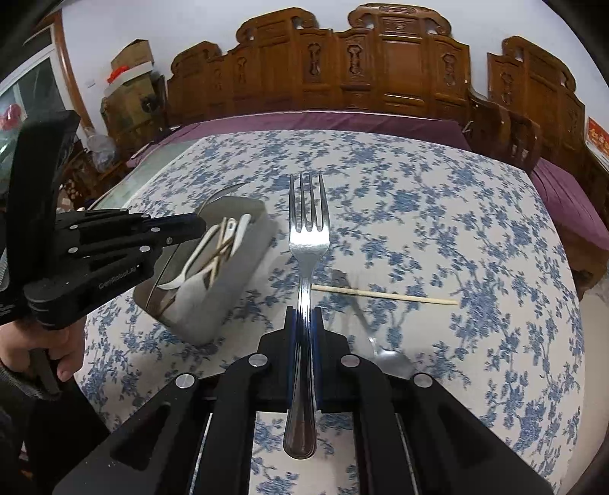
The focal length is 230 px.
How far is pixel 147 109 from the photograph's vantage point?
48.94 inches

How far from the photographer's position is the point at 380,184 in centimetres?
39.5

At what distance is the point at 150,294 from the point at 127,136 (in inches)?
71.36

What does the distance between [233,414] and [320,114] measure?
4.023ft

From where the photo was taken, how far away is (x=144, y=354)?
24.8 centimetres

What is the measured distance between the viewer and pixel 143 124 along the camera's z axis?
129.2cm

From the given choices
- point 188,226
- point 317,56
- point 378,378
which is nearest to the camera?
point 378,378

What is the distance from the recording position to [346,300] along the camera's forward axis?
26.4cm

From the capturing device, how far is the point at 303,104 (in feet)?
3.65

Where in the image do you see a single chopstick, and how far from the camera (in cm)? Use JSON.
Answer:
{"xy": [384, 295], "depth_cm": 25.5}

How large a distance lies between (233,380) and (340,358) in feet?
0.13

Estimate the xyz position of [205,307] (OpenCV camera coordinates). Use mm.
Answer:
(-105, 54, 234)

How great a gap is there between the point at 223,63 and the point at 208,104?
33.9cm

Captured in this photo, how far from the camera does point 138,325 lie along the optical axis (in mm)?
278

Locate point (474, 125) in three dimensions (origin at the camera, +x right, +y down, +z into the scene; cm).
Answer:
(70.5, -54.0, 65.8)

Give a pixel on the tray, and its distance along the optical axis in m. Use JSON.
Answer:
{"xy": [213, 316], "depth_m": 0.248}

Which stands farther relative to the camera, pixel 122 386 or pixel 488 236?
pixel 488 236

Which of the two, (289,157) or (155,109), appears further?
(155,109)

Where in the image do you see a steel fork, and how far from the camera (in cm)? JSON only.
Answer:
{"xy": [308, 228], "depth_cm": 15.7}

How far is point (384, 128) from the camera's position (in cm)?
82.4
